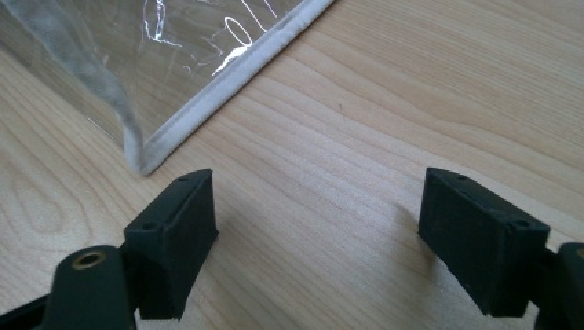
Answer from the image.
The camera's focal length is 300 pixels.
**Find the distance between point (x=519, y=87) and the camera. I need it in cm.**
14.3 cm

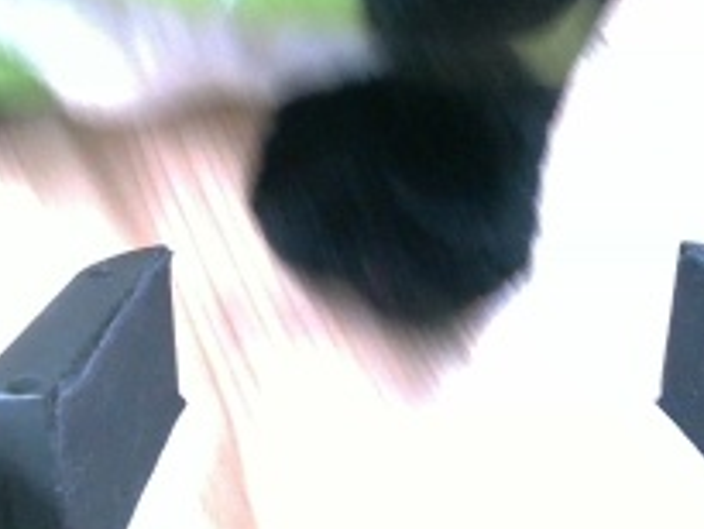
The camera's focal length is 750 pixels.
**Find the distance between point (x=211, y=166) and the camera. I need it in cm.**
14.7 cm

